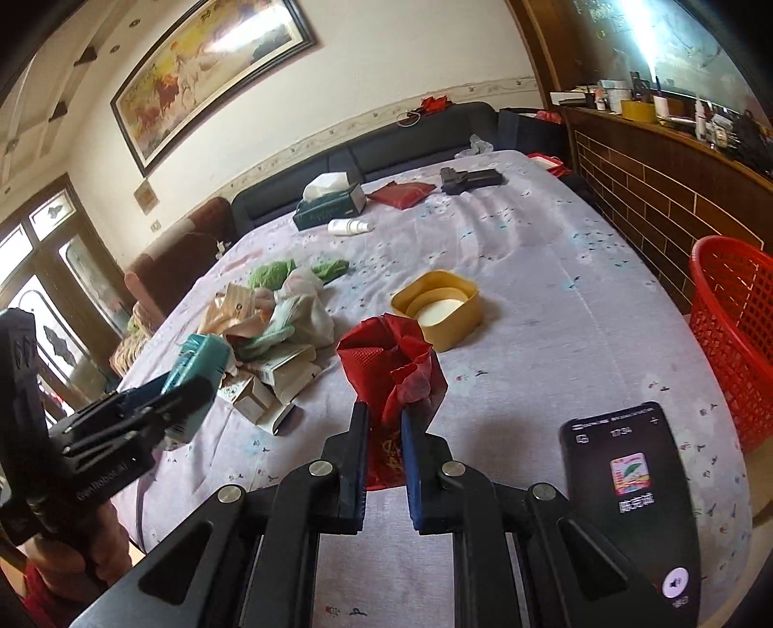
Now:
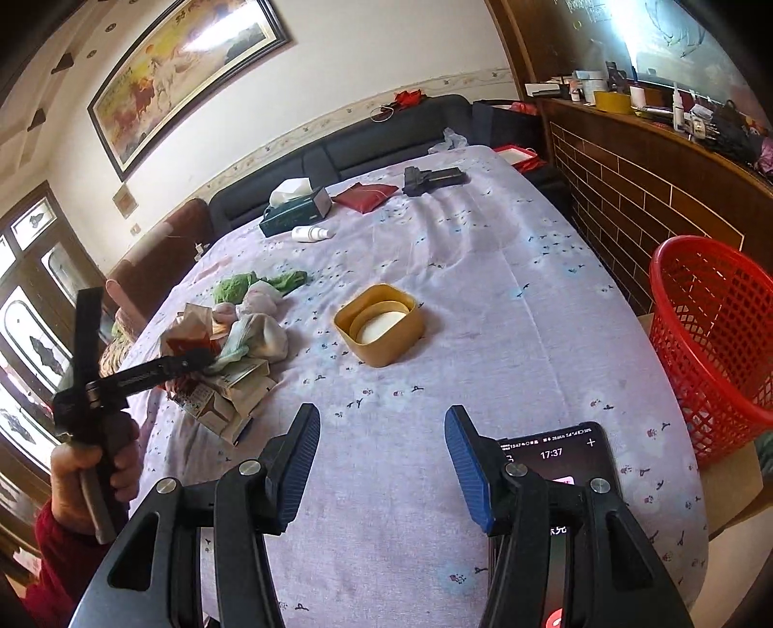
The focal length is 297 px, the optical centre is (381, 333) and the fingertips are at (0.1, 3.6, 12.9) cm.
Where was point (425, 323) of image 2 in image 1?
[482, 310]
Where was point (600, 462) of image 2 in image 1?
[663, 439]
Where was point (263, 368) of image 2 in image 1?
[308, 353]
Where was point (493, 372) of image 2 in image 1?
[556, 357]
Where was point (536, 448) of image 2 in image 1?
[607, 427]
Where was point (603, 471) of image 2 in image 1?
[664, 448]
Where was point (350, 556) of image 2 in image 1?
[418, 551]
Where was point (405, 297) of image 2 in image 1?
[464, 284]
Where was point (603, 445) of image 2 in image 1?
[664, 423]
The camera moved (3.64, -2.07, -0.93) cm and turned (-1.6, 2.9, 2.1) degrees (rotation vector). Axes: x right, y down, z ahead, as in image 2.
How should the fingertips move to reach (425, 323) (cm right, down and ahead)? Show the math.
Same point in image 1: (482, 310)
Lens distortion: too large to triangulate
Depth by eye ≈ 26.0 cm
Right of the camera = (x - centre x) × depth / focal length = (425 - 381) × 26.0 / 297 = 3.9 cm
Down from the camera = (y - centre y) × depth / focal length = (323 - 333) × 26.0 / 297 = -0.9 cm
From the fingertips = (right, down, depth) - fingertips = (3.9, -0.9, 26.0) - (0.1, 3.6, 12.9) = (3.8, -4.5, 13.1) cm
Is that point where the fingertips would close? no
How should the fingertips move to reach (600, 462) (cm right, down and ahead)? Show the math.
Same point in image 1: (663, 439)
Lens distortion: large, but it has little effect on this depth
Without the rotation = (663, 439) rotated by (1.6, -2.9, -2.1) degrees = (637, 416)
Parallax in y = 416 - 462 = -46 px
Pixels from centre = 416 - 333 = 83 px
Depth = (focal length × move down - pixels from centre × move ahead) / parallax = (297 × (-2.07) - 83 × (-0.93)) / (-46) = (-614.79 - (-77.19)) / (-46) = -537.6 / (-46) = 11.7 cm
Right of the camera ≈ 11.9 cm
Down from the camera ≈ 7.0 cm
From the fingertips = (right, down, depth) - fingertips = (11.9, 7.0, 11.7) - (0.1, 3.6, 12.9) = (11.8, 3.4, -1.2) cm
Is that point where the fingertips would close? no
